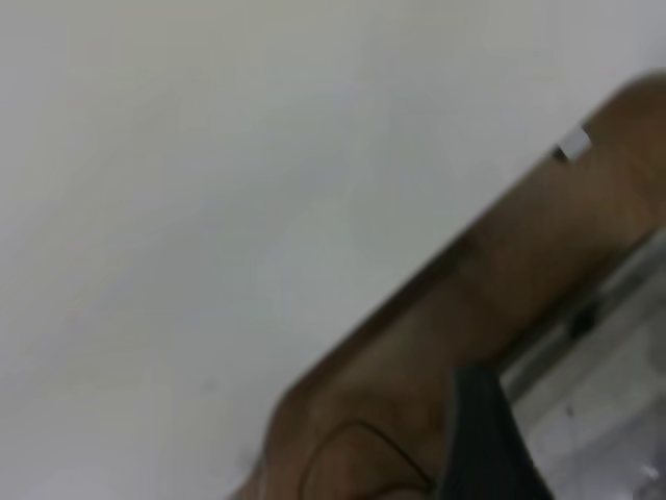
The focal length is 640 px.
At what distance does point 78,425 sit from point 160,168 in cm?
16.8

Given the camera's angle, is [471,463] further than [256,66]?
No

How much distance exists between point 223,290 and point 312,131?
0.121 metres

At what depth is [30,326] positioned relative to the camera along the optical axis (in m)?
0.401

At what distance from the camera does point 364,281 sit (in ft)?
1.322

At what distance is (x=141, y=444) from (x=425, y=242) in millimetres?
213

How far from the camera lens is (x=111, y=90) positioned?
431mm

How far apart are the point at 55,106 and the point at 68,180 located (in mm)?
53

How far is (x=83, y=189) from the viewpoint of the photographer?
0.418 m

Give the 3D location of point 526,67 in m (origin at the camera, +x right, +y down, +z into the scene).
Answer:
(0.126, -0.129, 0.437)

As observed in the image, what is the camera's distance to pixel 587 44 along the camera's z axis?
44.0 cm

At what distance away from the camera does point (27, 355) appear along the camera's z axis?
39.7 centimetres

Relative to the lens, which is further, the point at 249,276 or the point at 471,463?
the point at 249,276

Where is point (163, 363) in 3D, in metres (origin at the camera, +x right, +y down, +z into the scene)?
(-0.109, 0.065, 0.394)

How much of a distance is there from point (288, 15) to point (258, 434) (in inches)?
11.03

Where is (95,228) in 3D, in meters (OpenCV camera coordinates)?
(-0.158, -0.019, 0.413)

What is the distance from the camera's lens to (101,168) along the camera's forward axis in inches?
16.57

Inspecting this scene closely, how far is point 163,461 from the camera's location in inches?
14.97

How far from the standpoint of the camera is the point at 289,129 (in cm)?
42.7

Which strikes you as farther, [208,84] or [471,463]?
[208,84]

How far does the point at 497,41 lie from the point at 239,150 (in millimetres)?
192
